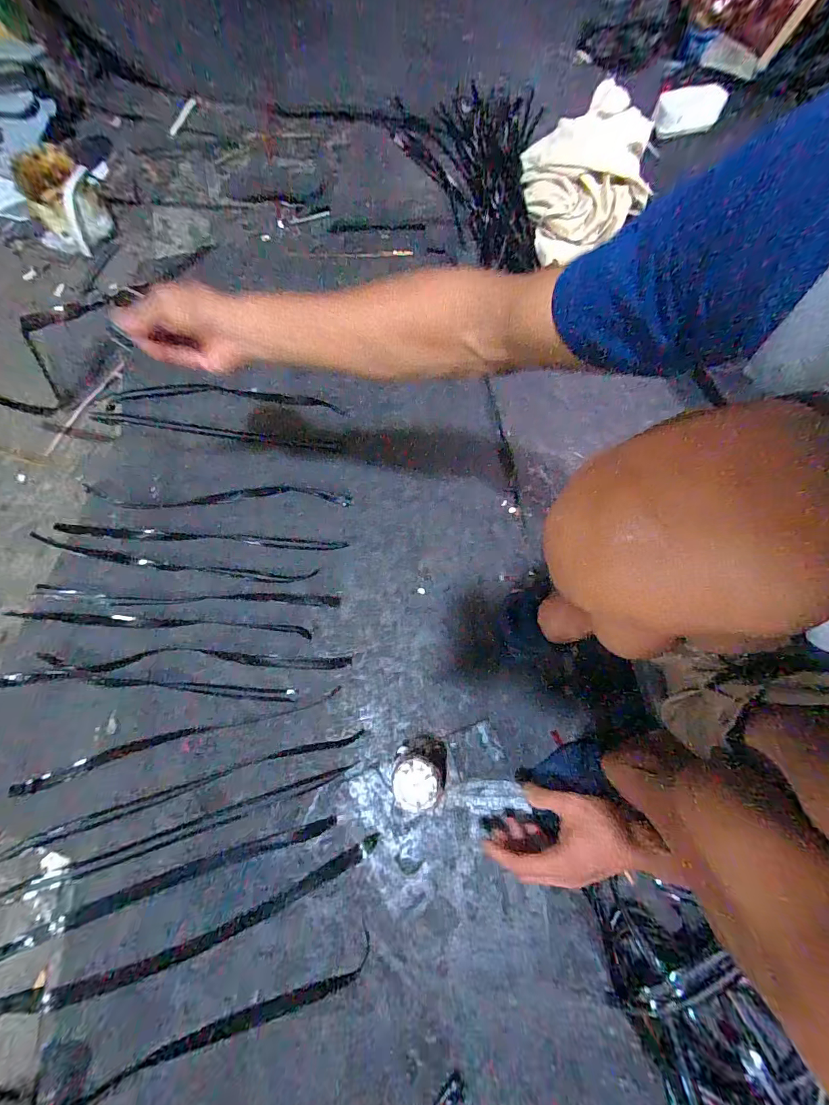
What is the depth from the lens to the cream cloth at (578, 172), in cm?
76.8
